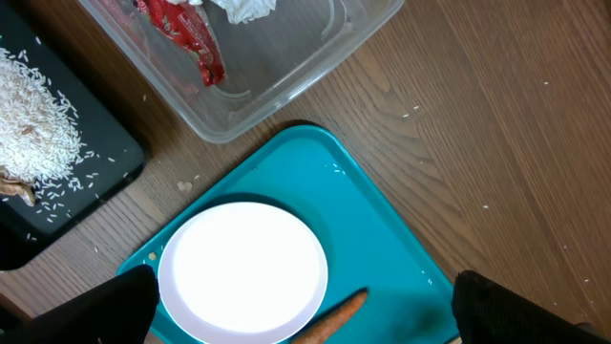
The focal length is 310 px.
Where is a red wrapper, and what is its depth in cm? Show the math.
Pixel: (181, 22)
Endpoints: (175, 43), (205, 16)
Apparent size = √((205 - 175)² + (43 - 16)²) = 40 px
Physical size ≈ 3.6 cm
Depth = focal length × physical size / apparent size = 310 × 3.6 / 40 = 27.9 cm
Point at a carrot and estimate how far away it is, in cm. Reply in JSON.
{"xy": [329, 328], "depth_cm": 37.9}
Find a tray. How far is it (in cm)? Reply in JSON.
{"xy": [302, 176], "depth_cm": 34.6}
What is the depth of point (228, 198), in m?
0.340
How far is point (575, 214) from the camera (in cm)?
41.4
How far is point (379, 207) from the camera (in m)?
0.365
